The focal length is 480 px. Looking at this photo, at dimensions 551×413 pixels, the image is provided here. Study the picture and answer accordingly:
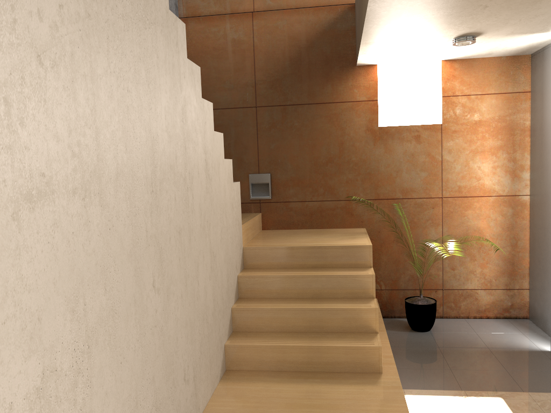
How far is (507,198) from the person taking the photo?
458 cm

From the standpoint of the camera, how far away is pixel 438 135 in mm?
4617

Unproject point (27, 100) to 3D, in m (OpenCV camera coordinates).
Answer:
(-0.65, -0.28, 1.25)

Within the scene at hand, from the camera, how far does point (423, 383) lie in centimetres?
340

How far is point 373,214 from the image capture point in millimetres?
4763

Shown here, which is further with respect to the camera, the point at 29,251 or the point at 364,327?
the point at 364,327

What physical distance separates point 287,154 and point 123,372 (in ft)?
11.0

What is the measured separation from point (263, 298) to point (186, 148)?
1.58m

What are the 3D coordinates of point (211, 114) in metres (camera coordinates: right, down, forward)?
(-0.41, -0.59, 3.07)

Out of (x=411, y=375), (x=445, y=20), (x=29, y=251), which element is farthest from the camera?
(x=411, y=375)

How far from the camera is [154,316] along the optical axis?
205 cm

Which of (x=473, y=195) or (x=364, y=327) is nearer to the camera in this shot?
(x=364, y=327)

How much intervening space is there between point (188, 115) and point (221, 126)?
2314 millimetres

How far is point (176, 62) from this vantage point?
242 cm

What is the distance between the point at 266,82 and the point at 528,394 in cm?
346

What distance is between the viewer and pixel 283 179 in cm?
485

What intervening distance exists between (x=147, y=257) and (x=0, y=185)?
897mm

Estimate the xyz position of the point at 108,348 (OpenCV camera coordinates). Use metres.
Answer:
(-0.57, 0.49, 1.65)

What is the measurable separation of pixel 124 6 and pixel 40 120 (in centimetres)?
77

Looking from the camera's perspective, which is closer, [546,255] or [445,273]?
[546,255]

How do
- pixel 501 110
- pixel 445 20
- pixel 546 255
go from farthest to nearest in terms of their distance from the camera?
pixel 501 110
pixel 546 255
pixel 445 20

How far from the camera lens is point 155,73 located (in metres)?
2.14

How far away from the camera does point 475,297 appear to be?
471cm
